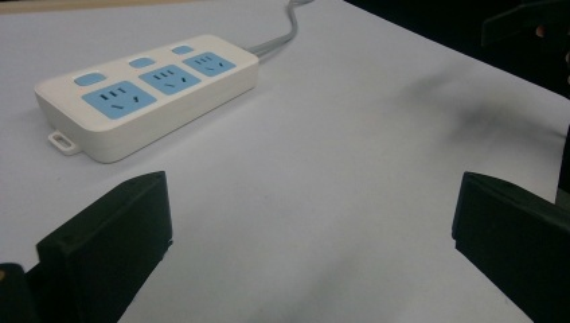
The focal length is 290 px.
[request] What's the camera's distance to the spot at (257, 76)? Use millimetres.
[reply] Approx. 288 mm.
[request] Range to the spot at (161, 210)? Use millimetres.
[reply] Approx. 82 mm.
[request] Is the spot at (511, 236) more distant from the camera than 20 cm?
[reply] Nope.
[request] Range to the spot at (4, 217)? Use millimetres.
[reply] Approx. 157 mm.
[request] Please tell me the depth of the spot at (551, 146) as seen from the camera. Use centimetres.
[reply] Approx. 33.7 cm.
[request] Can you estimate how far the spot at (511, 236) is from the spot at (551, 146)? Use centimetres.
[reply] Approx. 37.2 cm.
